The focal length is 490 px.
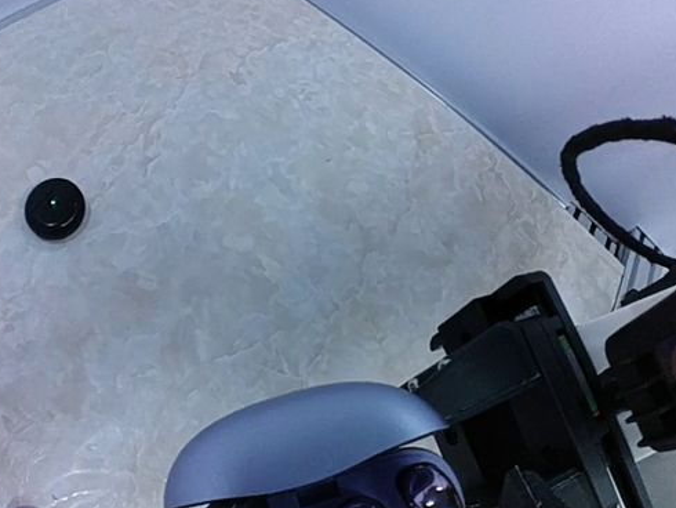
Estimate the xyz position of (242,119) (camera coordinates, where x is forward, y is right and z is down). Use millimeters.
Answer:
(442, -91, -126)

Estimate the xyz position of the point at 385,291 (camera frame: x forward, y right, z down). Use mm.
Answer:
(404, 40, 32)

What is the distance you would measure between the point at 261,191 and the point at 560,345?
31.6 centimetres

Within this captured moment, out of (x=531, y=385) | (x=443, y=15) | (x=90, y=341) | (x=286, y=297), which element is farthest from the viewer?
(x=443, y=15)

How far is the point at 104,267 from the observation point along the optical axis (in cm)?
33.8

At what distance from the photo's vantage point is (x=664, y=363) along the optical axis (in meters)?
0.089

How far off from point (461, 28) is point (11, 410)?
0.609m

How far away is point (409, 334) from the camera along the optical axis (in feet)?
1.285

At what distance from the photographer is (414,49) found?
0.612 metres

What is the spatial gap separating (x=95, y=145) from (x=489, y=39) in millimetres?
458

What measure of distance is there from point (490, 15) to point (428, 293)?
353 mm

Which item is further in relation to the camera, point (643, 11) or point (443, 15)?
point (443, 15)

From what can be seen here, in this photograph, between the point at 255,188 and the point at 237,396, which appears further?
the point at 255,188

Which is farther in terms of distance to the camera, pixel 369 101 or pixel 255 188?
pixel 369 101

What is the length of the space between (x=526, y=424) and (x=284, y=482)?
0.089 m

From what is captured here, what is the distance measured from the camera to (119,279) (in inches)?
13.28

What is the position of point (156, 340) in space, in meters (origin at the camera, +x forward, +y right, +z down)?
(0.327, -0.129, 0.060)

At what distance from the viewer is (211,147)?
0.418 m

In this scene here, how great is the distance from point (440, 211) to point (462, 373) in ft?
1.154

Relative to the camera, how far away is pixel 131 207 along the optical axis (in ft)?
1.201

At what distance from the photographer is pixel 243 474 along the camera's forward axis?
0.083m

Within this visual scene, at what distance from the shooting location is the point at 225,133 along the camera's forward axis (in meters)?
0.429

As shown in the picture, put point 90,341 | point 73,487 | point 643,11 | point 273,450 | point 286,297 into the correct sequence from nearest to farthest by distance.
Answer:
point 273,450 < point 73,487 < point 90,341 < point 286,297 < point 643,11
